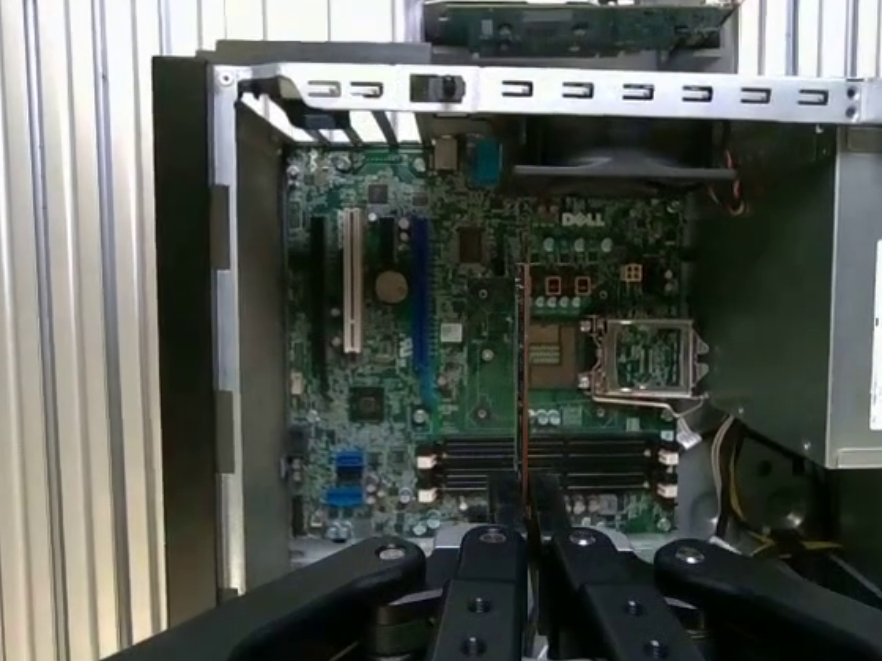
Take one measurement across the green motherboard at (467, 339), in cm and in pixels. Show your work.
Physical size ≈ 24.5 cm
Edges: (288, 345), (692, 333)
Apparent size = √((692 − 288)² + (345 − 333)²) = 404 px
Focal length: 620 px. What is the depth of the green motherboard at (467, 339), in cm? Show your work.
Depth = focal length × physical size / apparent size = 620 × 24.5 / 404 = 37.6 cm
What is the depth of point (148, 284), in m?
0.387
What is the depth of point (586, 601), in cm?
9.3
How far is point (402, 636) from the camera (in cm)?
10.3
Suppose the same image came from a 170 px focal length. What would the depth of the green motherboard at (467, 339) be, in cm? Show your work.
Depth = focal length × physical size / apparent size = 170 × 24.5 / 404 = 10.3 cm
